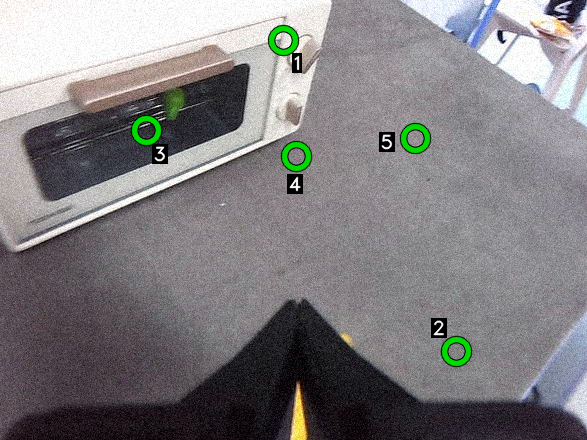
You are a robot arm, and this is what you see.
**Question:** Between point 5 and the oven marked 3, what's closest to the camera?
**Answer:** The oven marked 3 is closer to the camera.

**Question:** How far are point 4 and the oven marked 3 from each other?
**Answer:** Somewhere around 22.9 cm.

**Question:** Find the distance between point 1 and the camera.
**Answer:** Depth: 46.6 cm.

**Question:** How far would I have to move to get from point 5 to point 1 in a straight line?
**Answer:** Roughly 30.5 cm in a straight line.

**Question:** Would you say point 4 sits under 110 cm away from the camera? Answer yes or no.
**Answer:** yes

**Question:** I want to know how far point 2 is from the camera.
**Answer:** Maybe 48.4 cm.

